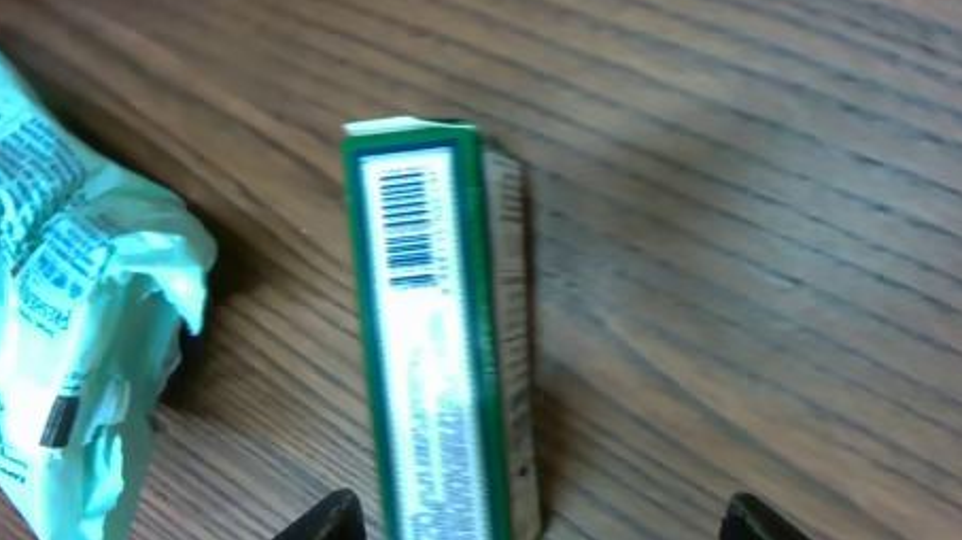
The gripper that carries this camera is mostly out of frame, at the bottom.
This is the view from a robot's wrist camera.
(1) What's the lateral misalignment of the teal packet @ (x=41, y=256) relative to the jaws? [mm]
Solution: left: 98mm
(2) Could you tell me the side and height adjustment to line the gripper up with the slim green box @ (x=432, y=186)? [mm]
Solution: left: 20mm, up: 32mm
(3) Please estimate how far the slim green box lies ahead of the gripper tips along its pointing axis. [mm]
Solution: ~55mm
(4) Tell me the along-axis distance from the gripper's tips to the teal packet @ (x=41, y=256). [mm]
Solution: ~52mm
